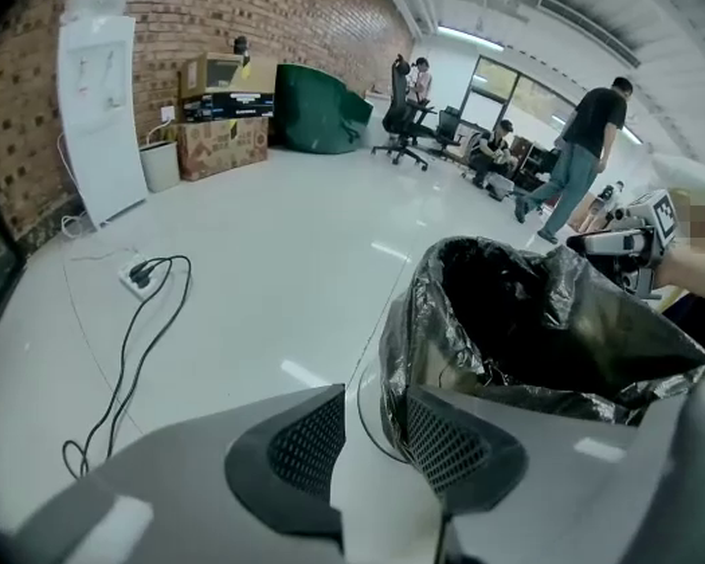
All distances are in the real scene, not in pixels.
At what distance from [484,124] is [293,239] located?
5430mm

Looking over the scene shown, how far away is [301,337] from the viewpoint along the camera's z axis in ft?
1.394

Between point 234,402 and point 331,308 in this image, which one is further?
point 331,308

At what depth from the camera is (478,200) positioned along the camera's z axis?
68.05 inches

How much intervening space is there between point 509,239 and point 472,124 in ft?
14.297

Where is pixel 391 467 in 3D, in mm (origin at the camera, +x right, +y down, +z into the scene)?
(60, 318, 266)

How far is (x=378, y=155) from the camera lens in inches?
85.30

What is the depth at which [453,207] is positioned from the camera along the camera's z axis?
51.53 inches

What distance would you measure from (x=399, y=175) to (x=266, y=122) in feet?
3.682

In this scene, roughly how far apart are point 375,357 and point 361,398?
0.305ft

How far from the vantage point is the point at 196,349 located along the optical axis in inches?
13.97

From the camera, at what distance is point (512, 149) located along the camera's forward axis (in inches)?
109.23

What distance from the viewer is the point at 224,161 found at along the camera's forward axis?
1.042 meters

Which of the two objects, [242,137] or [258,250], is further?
[242,137]

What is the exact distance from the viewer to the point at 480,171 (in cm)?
218.5

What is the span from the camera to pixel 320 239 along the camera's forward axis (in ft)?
2.284

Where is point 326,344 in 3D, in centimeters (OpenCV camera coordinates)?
(-5.6, 13.3, 42.3)

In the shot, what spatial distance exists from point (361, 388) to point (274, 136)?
2231 millimetres

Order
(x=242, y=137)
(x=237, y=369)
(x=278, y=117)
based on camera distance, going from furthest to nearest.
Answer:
(x=278, y=117) → (x=242, y=137) → (x=237, y=369)

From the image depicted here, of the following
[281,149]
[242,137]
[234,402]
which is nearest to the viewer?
[234,402]

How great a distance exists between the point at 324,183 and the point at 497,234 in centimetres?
115.8

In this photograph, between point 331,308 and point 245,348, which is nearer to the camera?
point 245,348

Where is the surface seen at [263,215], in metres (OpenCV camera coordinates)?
(-0.350, -0.262, 0.757)
